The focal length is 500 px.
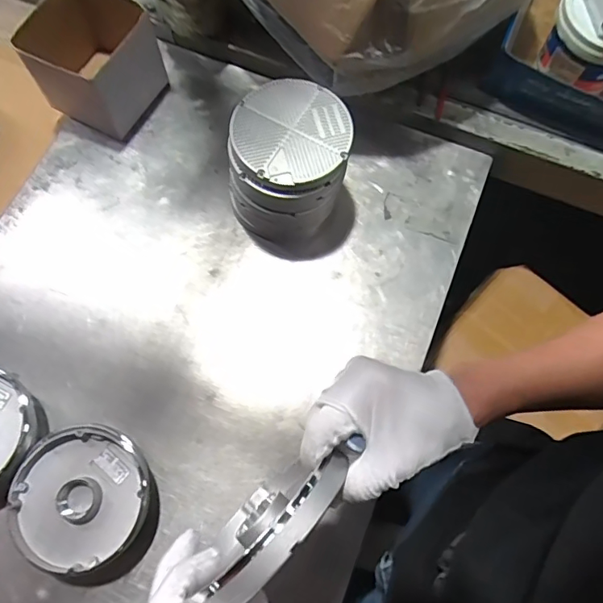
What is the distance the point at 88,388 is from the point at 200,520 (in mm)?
212

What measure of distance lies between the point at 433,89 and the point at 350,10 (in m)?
0.272

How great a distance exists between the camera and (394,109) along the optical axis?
751 mm

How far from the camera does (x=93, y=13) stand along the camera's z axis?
28.07 inches

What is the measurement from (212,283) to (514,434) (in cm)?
41.5

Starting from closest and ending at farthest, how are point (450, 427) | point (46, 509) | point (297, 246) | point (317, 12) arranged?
point (450, 427)
point (46, 509)
point (317, 12)
point (297, 246)

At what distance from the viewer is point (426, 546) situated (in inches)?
14.73

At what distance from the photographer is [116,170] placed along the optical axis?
0.732 meters

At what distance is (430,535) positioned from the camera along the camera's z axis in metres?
0.380

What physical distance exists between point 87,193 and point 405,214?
45.9 centimetres

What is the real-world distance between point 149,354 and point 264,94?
1.163ft

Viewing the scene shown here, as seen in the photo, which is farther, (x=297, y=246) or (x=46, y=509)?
(x=297, y=246)

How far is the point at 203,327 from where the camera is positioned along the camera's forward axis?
65.6cm

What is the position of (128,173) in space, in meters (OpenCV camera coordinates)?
(-0.255, -0.189, 0.733)

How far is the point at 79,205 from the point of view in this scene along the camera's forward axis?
71.2 centimetres

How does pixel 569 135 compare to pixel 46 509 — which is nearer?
pixel 46 509

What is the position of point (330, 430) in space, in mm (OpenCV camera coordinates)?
(18, 80, 308)

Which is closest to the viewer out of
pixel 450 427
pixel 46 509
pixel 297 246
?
pixel 450 427

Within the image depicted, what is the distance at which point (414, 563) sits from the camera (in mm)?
369

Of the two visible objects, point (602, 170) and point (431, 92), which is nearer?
point (602, 170)

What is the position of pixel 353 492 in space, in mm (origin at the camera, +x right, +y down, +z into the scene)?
(33, 122, 318)

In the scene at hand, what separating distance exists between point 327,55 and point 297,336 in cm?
36.0

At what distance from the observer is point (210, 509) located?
1.891 ft
